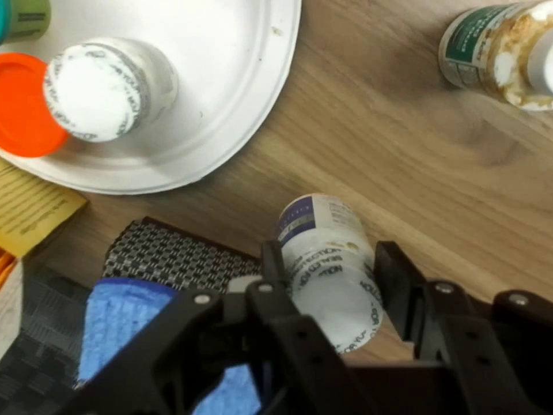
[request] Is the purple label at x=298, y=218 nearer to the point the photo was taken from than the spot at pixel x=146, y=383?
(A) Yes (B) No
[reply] (B) No
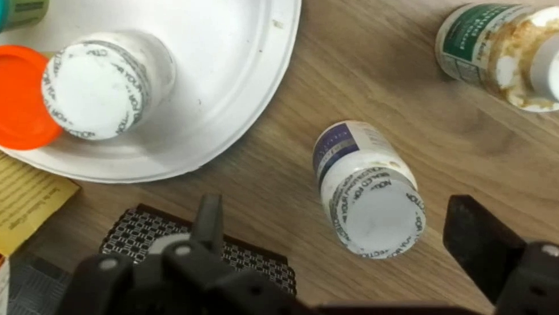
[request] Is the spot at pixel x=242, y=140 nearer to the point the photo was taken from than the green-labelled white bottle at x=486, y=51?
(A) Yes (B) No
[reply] (B) No
